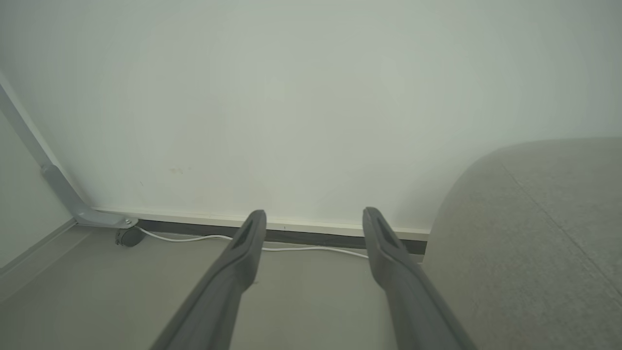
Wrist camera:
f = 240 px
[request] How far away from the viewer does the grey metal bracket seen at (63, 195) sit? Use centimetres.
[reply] 66.2 cm
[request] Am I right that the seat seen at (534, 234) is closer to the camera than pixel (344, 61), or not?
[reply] yes
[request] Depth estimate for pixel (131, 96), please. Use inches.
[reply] 19.6 in
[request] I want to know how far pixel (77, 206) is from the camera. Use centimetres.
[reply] 69.1 cm
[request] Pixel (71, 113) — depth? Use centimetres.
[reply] 55.3 cm
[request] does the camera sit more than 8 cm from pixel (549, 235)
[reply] yes
